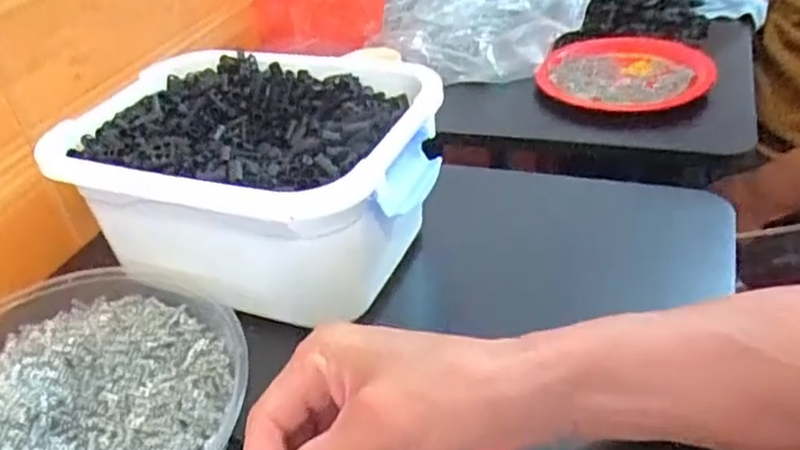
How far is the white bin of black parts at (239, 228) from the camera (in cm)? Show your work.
Edge pixels: (35, 161), (440, 161)
Physical size ≈ 29.3 cm
Size in the image = 440 - 35 = 405 px
Focal length ≈ 680 px
Depth = focal length × physical size / size in the image = 680 × 29.3 / 405 = 49.2 cm
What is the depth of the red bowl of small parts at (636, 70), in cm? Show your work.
Edge pixels: (534, 74), (717, 74)
Physical size ≈ 18.7 cm
Size in the image = 717 - 534 = 183 px
Depth = focal length × physical size / size in the image = 680 × 18.7 / 183 = 69.5 cm
